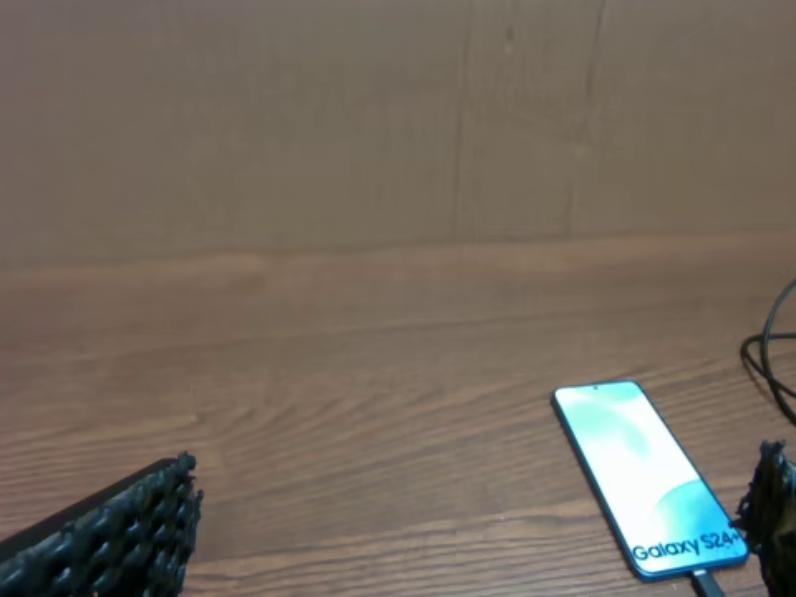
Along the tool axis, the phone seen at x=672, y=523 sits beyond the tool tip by 17 centimeters.
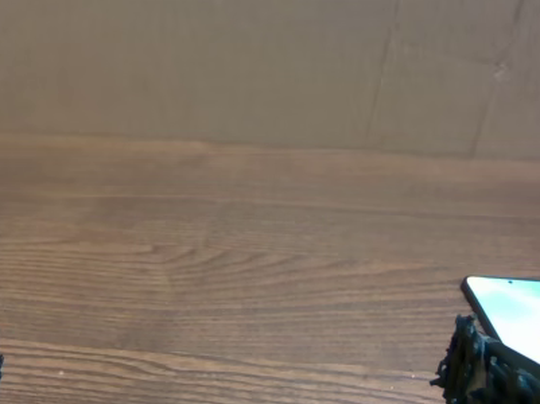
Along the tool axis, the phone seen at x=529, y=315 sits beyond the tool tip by 19 centimeters.
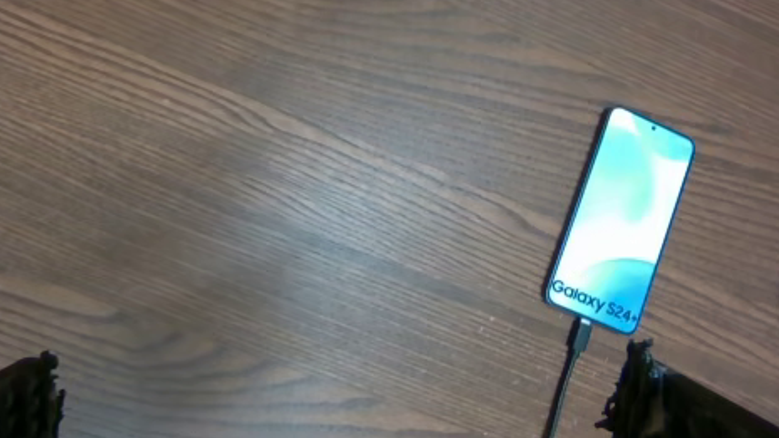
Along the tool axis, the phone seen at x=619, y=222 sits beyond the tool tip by 28 centimeters.
